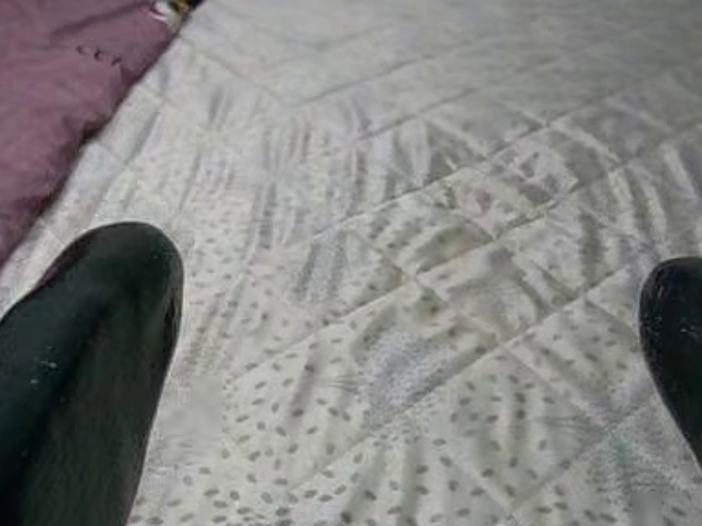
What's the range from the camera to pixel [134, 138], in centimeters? approximately 74.4 cm
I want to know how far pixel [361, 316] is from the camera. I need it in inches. approximately 22.3 in
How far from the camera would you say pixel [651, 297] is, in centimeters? approximately 10.0 cm
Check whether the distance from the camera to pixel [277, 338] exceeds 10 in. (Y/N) Y
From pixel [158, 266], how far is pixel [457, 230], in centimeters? approximately 56.2 cm
